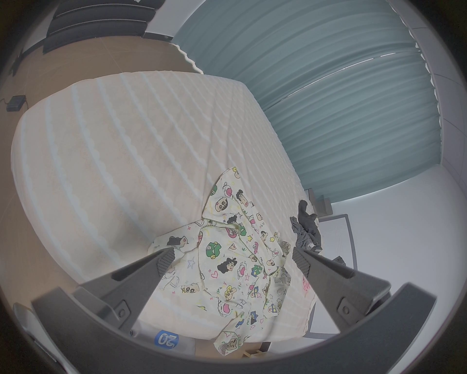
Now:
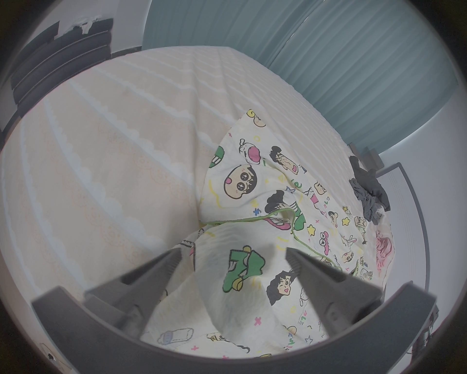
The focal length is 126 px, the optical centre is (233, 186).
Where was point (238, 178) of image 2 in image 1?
[221, 203]
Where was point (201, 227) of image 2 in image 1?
[202, 219]
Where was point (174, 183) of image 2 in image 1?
[195, 198]
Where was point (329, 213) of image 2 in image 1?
[261, 232]
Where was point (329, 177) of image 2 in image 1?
[272, 212]
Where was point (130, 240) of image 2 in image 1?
[174, 217]
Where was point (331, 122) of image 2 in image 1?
[298, 168]
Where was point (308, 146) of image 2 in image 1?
[264, 189]
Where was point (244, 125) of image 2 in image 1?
[229, 174]
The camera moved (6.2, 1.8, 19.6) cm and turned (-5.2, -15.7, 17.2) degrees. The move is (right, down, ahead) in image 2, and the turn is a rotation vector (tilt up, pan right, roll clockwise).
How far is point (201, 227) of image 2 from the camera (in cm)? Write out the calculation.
Same point in image 1: (202, 219)
Lens distortion: small
With the camera's turn undone = (202, 219) rotated by (5.2, 15.7, -17.2) degrees = (246, 209)
Disparity in x = 246 - 201 = 45 px
Pixels from centre = 246 - 233 = 13 px
Depth = (focal length · move right - pixels from centre · move ahead) / disparity = (126 · 6.2 - 13 · 19.6) / 45 = (781.2 - 254.8) / 45 = 526.4 / 45 = 11.7 cm
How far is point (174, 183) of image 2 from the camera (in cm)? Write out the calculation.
Same point in image 1: (195, 198)
Lens distortion: small
With the camera's turn undone = (195, 198) rotated by (5.2, 15.7, -17.2) degrees = (234, 192)
Disparity in x = 234 - 174 = 60 px
Pixels from centre = 234 - 233 = 1 px
Depth = (focal length · move right - pixels from centre · move ahead) / disparity = (126 · 6.2 - 1 · 19.6) / 60 = (781.2 - 19.6) / 60 = 761.6 / 60 = 12.7 cm
